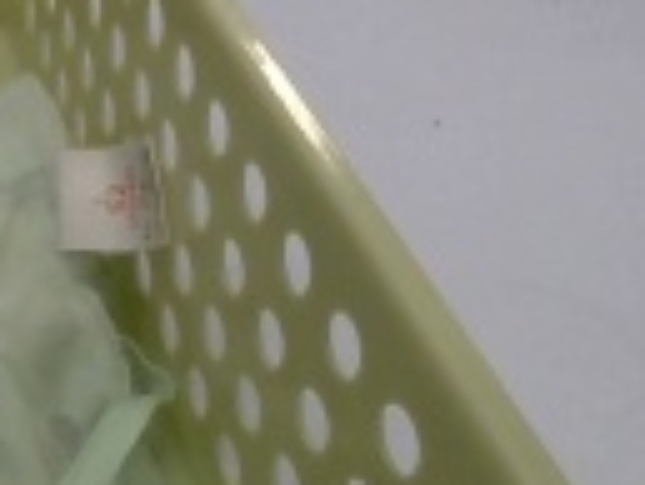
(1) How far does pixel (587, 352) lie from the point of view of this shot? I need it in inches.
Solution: ~9.8 inches
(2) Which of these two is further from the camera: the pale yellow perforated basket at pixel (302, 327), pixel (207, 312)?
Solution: Pixel (207, 312)
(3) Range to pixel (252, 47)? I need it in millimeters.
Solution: ~162 millimeters
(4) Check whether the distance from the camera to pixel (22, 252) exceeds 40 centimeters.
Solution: Nope
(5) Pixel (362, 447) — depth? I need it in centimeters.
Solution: ~14.2 centimeters
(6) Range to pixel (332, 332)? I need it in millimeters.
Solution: ~145 millimeters
